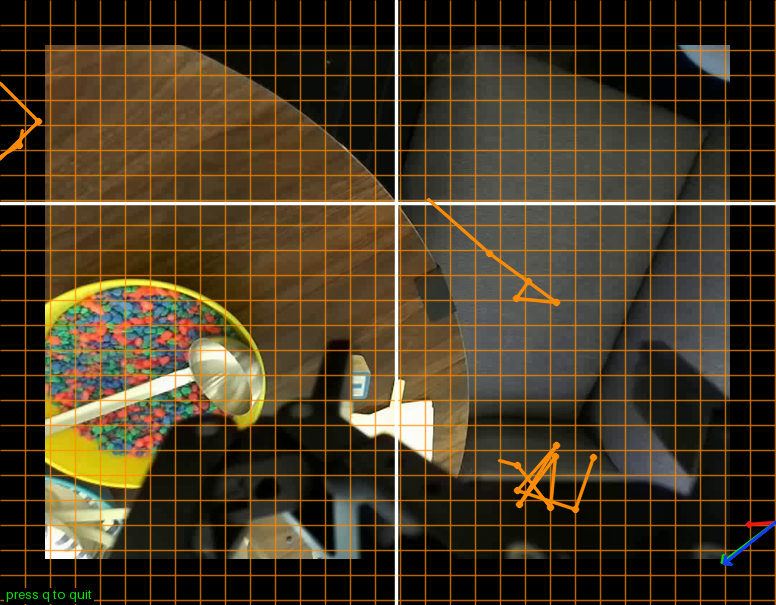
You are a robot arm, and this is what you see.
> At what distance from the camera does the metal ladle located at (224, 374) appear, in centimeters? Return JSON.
{"answer_cm": 38.2}
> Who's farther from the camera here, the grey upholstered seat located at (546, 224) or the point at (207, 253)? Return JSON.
{"answer": "grey upholstered seat located at (546, 224)"}
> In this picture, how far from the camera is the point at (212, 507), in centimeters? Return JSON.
{"answer_cm": 8.9}
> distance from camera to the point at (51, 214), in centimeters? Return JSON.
{"answer_cm": 38.6}
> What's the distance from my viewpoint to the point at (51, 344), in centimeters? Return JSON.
{"answer_cm": 37.9}
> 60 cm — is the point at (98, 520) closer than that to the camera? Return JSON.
{"answer": true}
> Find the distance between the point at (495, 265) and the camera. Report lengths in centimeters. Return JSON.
{"answer_cm": 117.2}
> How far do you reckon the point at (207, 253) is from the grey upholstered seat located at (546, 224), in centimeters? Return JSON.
{"answer_cm": 90.3}
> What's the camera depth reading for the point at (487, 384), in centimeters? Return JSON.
{"answer_cm": 131.4}
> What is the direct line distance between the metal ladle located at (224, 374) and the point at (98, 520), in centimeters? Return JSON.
{"answer_cm": 17.1}
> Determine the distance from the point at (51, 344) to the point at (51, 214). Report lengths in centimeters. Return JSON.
{"answer_cm": 9.5}
